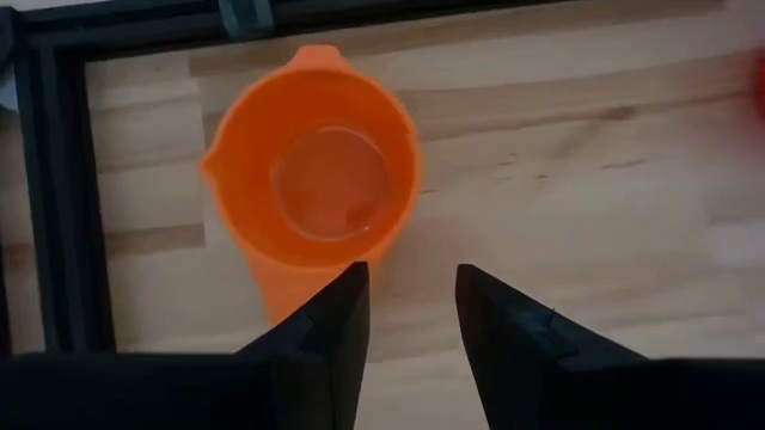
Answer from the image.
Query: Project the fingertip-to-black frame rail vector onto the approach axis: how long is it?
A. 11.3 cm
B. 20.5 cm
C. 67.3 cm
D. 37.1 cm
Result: A. 11.3 cm
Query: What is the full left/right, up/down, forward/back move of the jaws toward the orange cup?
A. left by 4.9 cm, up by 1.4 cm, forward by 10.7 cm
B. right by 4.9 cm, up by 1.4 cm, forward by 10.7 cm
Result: A. left by 4.9 cm, up by 1.4 cm, forward by 10.7 cm
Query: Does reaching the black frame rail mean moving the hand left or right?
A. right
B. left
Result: B. left
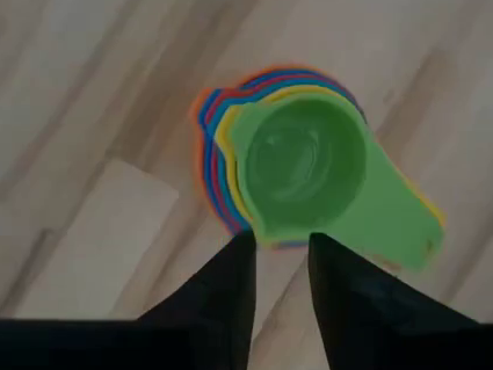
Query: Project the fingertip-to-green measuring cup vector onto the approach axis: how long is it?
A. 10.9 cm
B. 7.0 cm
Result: B. 7.0 cm
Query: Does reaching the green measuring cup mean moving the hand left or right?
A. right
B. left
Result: A. right
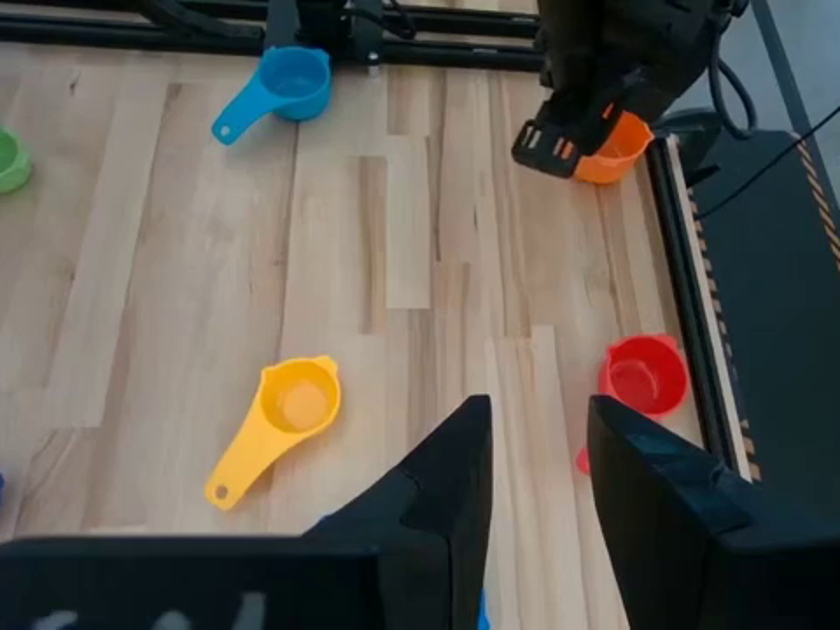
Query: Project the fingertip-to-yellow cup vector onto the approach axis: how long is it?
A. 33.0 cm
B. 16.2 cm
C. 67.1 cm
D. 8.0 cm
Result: A. 33.0 cm
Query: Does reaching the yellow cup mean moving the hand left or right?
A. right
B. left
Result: B. left
